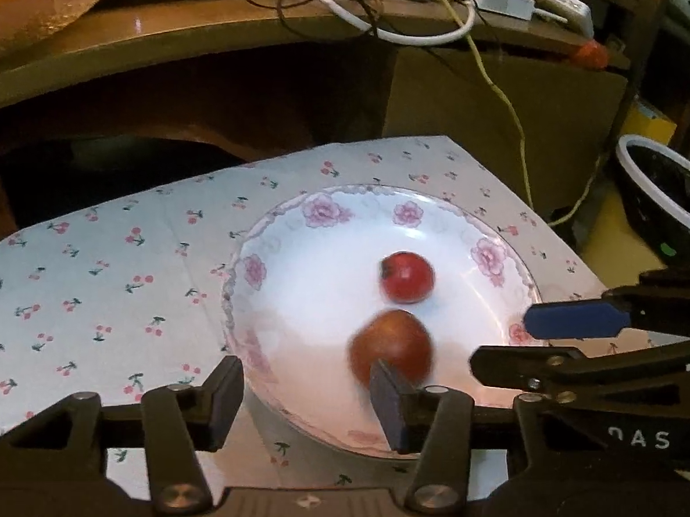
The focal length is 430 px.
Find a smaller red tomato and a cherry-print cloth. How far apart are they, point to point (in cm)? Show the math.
Smaller red tomato: at (408, 276), depth ≈ 23.7 cm
Cherry-print cloth: at (105, 300), depth ≈ 24.8 cm
Gap across the image ≈ 18.2 cm
Depth gap = 24.8 - 23.7 = 1.1 cm
Distance = √(gap across the image² + depth gap²) = √(18.2² + 1.1²) = 18.2 cm
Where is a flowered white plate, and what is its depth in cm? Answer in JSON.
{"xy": [302, 284], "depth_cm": 25.6}
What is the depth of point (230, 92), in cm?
38.7
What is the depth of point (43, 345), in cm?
22.0
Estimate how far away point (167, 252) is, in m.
0.28
